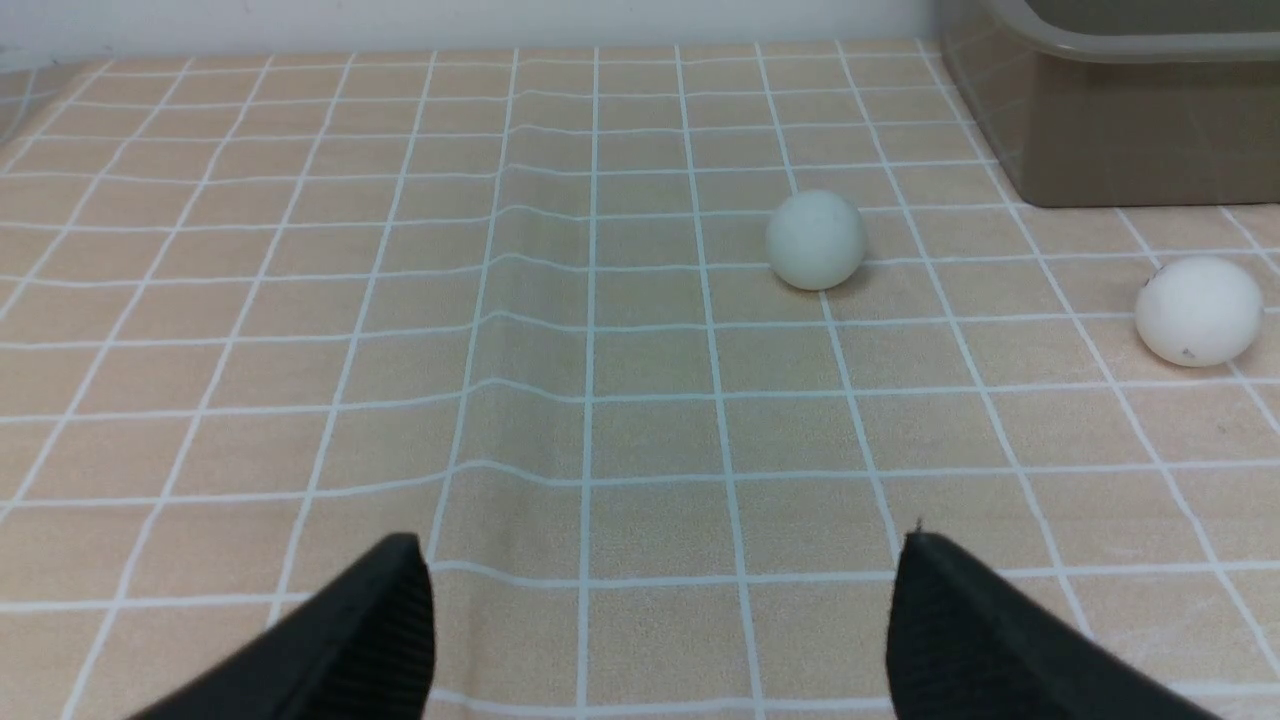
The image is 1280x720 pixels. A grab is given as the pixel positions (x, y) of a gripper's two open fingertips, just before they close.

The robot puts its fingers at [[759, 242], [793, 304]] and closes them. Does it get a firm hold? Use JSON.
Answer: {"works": true}

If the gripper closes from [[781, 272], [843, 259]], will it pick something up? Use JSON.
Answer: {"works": false, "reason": "too_narrow"}

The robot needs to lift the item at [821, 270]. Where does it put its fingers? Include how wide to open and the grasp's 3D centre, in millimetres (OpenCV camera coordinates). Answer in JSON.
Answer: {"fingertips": [[730, 289], [890, 243]], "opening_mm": 76, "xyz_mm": [69, -44, 370]}

